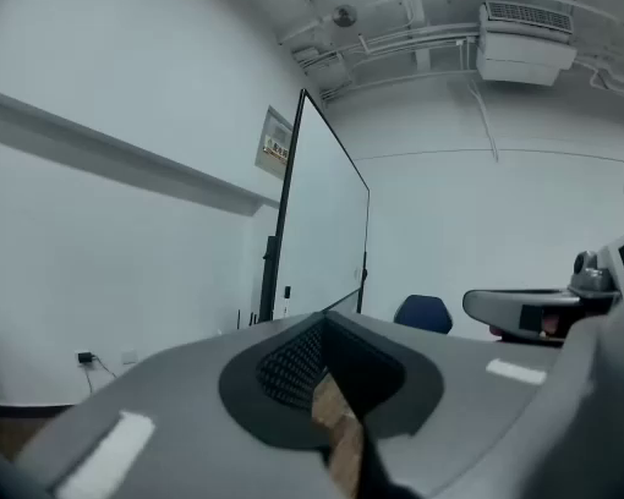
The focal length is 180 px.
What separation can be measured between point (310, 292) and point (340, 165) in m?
0.661

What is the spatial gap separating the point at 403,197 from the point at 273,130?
4.326ft

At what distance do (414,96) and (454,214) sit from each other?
4.669ft

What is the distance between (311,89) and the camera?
165.1 cm

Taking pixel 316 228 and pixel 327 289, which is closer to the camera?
pixel 316 228

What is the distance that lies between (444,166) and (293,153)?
62.76 inches

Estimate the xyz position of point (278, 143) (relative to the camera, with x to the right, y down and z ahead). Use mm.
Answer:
(-302, -894, 1408)

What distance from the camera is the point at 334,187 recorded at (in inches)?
33.83

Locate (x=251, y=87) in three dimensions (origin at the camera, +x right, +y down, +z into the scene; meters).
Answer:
(-0.471, -1.158, 1.016)

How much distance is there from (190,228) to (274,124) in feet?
3.490

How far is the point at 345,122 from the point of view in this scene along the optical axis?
1.878 metres

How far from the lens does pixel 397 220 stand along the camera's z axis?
62.63 inches

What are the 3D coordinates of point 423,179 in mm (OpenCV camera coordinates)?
(1047, -641, 1460)

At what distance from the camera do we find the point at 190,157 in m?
0.812

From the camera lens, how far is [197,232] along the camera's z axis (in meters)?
1.065

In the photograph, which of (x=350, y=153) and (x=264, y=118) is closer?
(x=264, y=118)

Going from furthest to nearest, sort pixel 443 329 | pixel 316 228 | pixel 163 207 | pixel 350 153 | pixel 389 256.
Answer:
pixel 350 153 > pixel 389 256 > pixel 443 329 > pixel 163 207 > pixel 316 228

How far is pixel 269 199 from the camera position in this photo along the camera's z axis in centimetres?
138.5

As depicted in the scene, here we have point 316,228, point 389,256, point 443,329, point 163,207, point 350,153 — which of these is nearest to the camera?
point 316,228

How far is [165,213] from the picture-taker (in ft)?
2.863

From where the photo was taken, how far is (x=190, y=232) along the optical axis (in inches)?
40.22

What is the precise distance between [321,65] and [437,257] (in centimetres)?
229.0

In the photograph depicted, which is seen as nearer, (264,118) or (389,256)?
(264,118)
